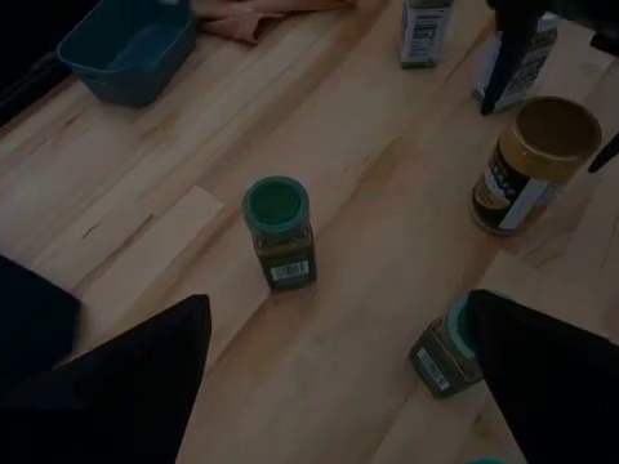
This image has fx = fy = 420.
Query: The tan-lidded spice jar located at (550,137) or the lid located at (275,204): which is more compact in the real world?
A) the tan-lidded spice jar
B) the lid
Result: B
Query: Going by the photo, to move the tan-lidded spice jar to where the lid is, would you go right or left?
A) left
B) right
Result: A
